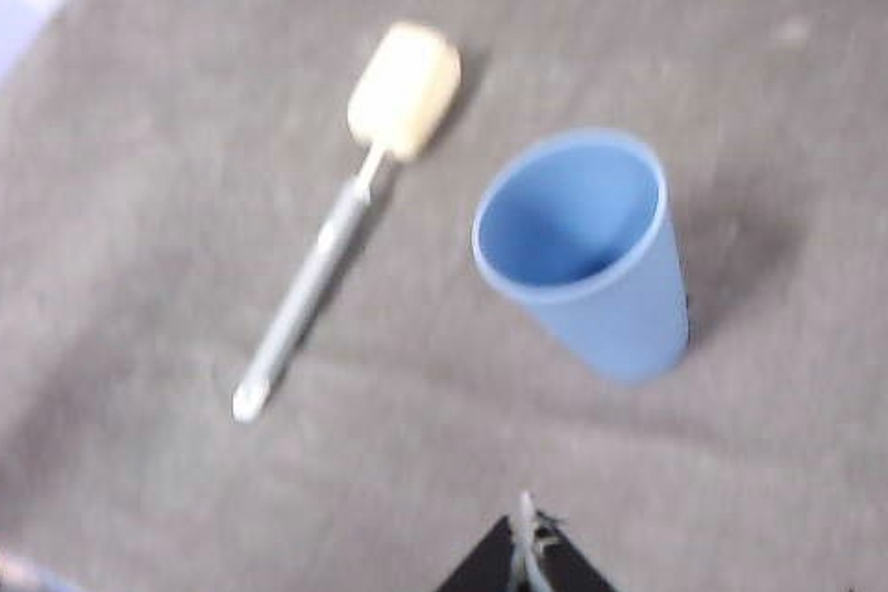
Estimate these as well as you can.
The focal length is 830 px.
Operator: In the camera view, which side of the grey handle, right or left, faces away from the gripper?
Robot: Left
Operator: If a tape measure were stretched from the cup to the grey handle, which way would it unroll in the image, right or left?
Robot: Left
